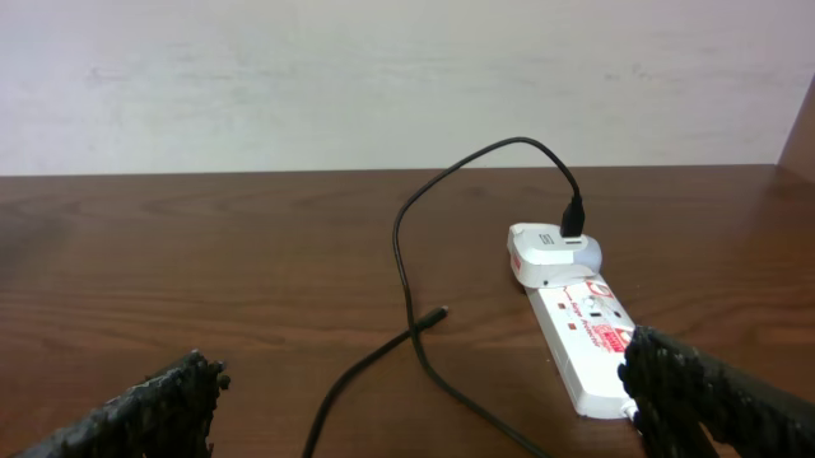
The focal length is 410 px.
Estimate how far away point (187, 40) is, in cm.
52.5
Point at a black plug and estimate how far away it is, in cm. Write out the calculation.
Pixel: (573, 222)
Edge pixels: (572, 197), (572, 237)
Span in the image = 237 - 197 = 40 px
Actual span ≈ 3.3 cm
Distance from the camera = focal length × actual span / span in the image = 410 × 3.3 / 40 = 33.8 cm
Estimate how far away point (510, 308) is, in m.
0.35
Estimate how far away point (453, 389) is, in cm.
28.2
